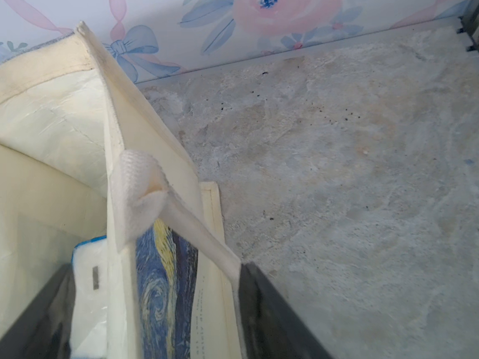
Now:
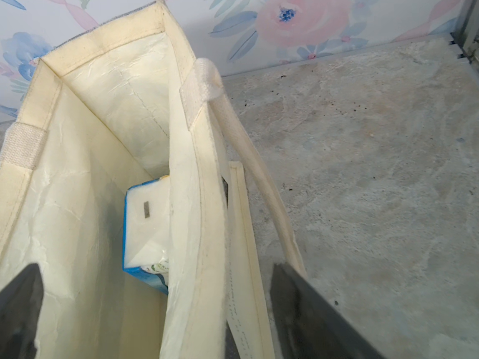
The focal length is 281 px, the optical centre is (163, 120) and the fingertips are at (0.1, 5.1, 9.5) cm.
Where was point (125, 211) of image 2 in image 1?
[73, 277]
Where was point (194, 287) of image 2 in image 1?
out of view
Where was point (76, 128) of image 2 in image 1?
out of view
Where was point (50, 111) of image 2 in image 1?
out of view
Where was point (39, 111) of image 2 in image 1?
out of view
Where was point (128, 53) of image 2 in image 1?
[54, 90]
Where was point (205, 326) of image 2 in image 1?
out of view
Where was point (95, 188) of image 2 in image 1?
[29, 260]
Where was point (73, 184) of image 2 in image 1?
out of view
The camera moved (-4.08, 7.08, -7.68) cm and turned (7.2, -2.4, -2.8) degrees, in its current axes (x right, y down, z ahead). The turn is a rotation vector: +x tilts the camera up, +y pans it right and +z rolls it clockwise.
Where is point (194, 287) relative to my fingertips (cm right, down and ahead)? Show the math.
In image 1: out of view, so can't triangulate
Estimated depth ~ 13.8 cm
Right of the camera ~ 1.5 cm
Down from the camera ~ 7.7 cm
From the fingertips = (right, down, depth) - fingertips = (1.5, 7.7, 13.8) - (0.1, 5.1, 9.5) = (1.4, 2.6, 4.3) cm
Would the fingertips close on that exact spot? no
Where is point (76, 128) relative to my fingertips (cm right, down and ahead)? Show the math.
In image 1: out of view, so can't triangulate
Estimated depth ~ 31.8 cm
Right of the camera = (x - centre x) * depth / focal length = (76 - 163) * 31.8 / 281 = -9.8 cm
Down from the camera = (y - centre y) * depth / focal length = (128 - 120) * 31.8 / 281 = 0.9 cm
From the fingertips = (right, down, depth) - fingertips = (-9.8, 0.9, 31.8) - (0.1, 5.1, 9.5) = (-9.9, -4.2, 22.3) cm
Would the fingertips close on that exact spot? no
